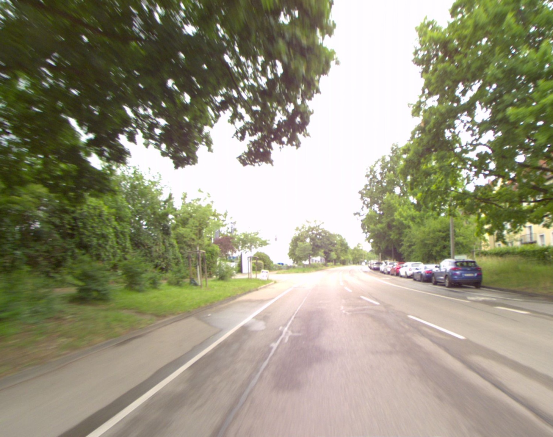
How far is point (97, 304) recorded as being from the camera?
35.1ft

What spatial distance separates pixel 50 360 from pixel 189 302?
6942 millimetres

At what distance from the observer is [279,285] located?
25328 mm

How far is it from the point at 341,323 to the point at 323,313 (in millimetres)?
2014

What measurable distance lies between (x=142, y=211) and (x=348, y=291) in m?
12.7

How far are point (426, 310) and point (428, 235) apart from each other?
2657 cm

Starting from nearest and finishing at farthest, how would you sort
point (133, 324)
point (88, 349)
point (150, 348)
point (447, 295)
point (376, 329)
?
point (88, 349) → point (150, 348) → point (376, 329) → point (133, 324) → point (447, 295)

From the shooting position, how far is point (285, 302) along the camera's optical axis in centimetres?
1465

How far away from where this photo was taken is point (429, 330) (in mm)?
7816

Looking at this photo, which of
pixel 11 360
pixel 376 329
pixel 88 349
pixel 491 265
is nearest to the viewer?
pixel 11 360

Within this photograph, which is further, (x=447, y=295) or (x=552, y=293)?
(x=447, y=295)

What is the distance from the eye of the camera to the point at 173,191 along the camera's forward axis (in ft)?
91.0

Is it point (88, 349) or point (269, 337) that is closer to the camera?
point (88, 349)

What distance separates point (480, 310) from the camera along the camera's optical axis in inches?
417

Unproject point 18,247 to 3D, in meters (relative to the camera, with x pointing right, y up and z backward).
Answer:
(-9.65, -1.22, -14.60)

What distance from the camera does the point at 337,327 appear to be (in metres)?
8.59

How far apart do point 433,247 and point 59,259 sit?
103ft

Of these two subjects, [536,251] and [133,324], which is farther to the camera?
[536,251]

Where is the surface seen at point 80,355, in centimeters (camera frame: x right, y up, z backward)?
(-346, -248, -646)

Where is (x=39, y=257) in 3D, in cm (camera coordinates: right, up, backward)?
(-895, -161, -1463)

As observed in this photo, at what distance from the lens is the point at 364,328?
8.44 meters

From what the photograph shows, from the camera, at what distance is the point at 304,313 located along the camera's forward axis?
11.4 m

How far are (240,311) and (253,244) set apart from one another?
52.5 feet
